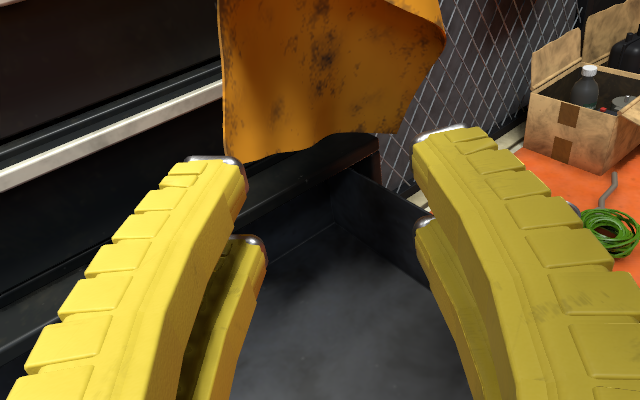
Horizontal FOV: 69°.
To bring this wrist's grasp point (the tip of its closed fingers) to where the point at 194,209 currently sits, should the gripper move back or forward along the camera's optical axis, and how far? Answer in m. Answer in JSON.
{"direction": "back", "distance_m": 0.029}

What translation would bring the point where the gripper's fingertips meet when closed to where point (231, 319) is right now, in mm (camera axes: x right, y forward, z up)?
(-28, -20, -29)

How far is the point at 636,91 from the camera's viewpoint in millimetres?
1245

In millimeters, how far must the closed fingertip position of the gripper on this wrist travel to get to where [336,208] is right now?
351

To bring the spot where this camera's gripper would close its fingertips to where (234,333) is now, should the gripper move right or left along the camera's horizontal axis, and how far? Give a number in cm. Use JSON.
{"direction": "left", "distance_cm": 2.7}

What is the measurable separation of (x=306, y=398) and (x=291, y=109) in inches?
8.74

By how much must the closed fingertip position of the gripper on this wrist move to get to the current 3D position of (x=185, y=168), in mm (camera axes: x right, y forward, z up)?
(-43, -12, 13)

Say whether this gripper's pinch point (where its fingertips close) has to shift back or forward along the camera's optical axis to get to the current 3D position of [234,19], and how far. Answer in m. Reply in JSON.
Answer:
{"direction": "forward", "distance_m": 0.076}

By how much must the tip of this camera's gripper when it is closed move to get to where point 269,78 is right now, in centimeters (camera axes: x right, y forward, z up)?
(-3.2, 11.4, 7.1)

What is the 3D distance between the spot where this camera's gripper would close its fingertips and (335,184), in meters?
0.33

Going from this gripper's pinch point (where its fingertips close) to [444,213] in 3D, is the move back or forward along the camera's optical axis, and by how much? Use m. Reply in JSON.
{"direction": "back", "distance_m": 0.034}

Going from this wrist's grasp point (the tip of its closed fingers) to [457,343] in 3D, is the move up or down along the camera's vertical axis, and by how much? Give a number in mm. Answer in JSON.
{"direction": "down", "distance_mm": 34}

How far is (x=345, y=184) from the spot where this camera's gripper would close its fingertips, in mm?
311

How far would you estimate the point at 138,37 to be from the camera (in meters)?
0.30

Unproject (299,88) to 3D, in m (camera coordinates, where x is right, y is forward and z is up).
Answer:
(-0.012, 0.282, 0.067)

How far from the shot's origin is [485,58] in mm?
1222

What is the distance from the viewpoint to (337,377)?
0.37m

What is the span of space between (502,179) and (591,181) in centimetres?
124.7

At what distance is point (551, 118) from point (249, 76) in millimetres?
1174

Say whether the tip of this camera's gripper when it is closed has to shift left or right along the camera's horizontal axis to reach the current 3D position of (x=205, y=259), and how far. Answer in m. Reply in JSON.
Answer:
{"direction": "left", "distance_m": 0.032}
